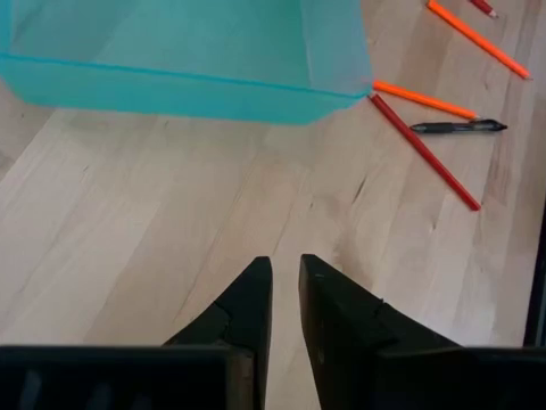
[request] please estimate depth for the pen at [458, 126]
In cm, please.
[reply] about 40.7 centimetres
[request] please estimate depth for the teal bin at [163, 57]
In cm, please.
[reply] about 28.9 centimetres
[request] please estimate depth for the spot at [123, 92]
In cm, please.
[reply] about 23.2 centimetres
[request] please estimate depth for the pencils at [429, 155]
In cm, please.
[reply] about 38.1 centimetres
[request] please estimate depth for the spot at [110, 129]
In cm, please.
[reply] about 26.0 centimetres
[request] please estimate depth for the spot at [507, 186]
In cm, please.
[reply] about 42.9 centimetres
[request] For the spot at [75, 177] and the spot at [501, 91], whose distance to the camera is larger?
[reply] the spot at [501, 91]
